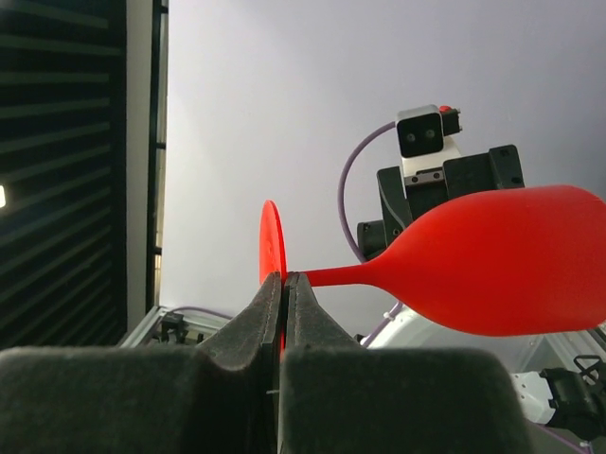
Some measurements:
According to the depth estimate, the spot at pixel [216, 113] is 75.5 centimeters from the camera.
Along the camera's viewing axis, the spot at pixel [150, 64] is 230.2 centimeters out.
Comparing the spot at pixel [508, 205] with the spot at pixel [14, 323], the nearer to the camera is the spot at pixel [508, 205].
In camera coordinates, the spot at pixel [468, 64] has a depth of 66.0 centimeters.
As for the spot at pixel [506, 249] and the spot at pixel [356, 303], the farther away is the spot at pixel [356, 303].
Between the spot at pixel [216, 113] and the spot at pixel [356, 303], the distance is 52.0 centimeters.
